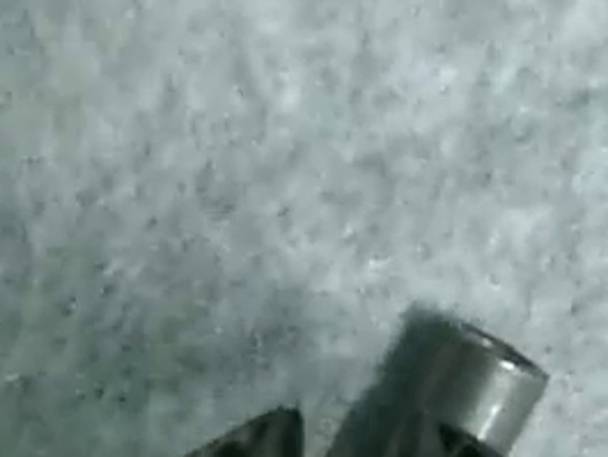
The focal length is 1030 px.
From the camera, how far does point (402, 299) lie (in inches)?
6.23

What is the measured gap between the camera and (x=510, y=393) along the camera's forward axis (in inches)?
5.81

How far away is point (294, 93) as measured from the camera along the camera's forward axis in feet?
0.538

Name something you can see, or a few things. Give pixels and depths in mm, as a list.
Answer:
- dark cylindrical metal sleeve (464, 389): 149 mm

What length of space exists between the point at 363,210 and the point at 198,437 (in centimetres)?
4.5

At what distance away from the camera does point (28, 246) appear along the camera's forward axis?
17.5 centimetres

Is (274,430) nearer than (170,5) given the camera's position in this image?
Yes

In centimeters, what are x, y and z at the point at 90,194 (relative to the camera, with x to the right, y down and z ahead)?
(-3.5, -0.6, 17.3)

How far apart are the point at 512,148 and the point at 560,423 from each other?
0.138 feet

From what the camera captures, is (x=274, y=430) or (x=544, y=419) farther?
(x=544, y=419)

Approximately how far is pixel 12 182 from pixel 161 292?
32mm

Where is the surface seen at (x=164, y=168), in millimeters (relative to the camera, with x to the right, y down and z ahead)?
(-23, -10, 169)

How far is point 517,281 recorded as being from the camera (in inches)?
6.05

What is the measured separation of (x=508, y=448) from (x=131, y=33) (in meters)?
0.089

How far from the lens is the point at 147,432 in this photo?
6.63 inches

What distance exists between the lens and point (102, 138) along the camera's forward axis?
6.79 inches

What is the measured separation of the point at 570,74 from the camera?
15.3cm
